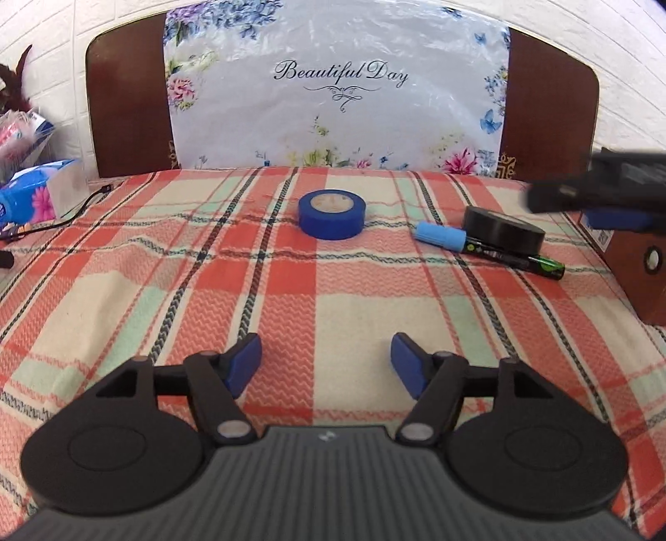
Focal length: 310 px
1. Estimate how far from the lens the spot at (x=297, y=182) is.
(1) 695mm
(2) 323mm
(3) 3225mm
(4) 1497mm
(2) 323mm
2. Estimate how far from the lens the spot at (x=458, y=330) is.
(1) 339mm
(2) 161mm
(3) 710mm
(2) 161mm
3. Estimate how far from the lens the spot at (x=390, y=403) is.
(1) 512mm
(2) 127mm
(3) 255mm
(2) 127mm
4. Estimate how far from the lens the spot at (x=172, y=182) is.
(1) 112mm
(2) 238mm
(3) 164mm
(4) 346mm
(4) 346mm
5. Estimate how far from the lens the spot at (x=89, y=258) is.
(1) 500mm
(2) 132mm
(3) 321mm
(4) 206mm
(4) 206mm
